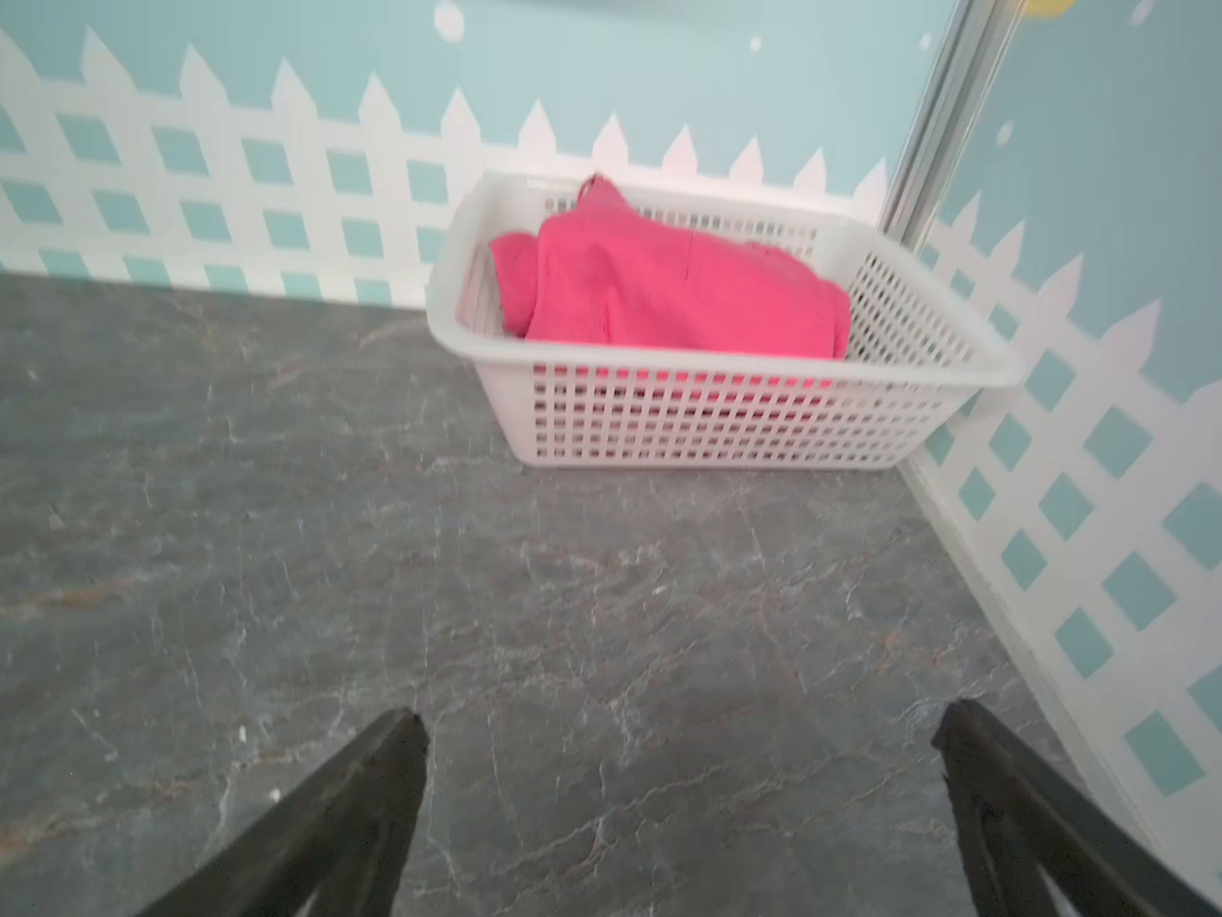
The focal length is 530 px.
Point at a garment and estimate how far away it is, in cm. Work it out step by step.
Pixel: (617, 278)
Edges: (492, 253), (815, 274)
Apparent span = √((815 − 492)² + (274 − 253)²) = 324 px
Real span ≈ 23.8 cm
Depth = focal length × real span / apparent span = 530 × 23.8 / 324 = 38.9 cm
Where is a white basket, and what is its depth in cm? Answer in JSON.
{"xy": [591, 405], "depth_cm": 30.3}
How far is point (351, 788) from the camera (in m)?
0.078
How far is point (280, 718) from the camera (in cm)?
22.2
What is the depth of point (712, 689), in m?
0.261
